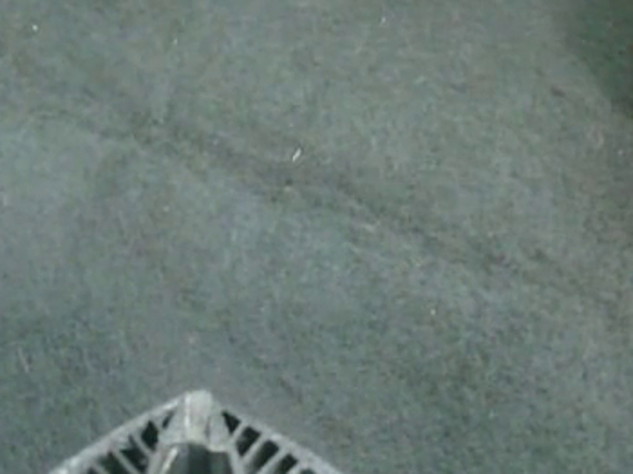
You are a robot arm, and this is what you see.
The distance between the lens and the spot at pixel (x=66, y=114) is 0.194 m.
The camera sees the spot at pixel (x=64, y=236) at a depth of 0.180 m.
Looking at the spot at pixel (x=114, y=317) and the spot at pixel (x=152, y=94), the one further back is the spot at pixel (x=152, y=94).
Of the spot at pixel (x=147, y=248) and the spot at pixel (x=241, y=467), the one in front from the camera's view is the spot at pixel (x=241, y=467).
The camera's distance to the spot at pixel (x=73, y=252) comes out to 0.179 m.
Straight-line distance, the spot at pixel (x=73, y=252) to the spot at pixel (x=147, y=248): 0.016 m.
